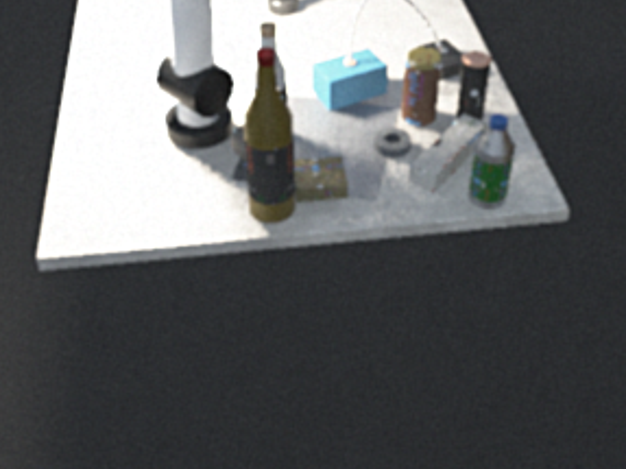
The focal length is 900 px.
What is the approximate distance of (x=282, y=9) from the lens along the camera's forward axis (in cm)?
192.8

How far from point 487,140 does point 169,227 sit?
0.53m

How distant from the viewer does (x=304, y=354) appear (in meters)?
2.48

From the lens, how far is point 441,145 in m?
1.55

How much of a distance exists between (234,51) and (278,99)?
1.829 feet

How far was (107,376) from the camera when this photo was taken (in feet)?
7.99

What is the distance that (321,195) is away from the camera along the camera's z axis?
4.883ft

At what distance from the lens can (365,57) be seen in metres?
1.70

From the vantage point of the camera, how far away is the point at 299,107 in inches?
66.52

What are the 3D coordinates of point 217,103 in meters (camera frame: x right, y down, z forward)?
(-0.167, -0.230, 1.563)

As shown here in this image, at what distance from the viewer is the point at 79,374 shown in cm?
244.2

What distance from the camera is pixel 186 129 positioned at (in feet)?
5.21

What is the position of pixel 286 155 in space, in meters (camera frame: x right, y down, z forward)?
(-0.040, -0.122, 1.380)

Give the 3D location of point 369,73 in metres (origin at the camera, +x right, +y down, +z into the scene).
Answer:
(0.106, -0.305, 1.667)

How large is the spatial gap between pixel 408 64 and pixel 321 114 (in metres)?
0.20
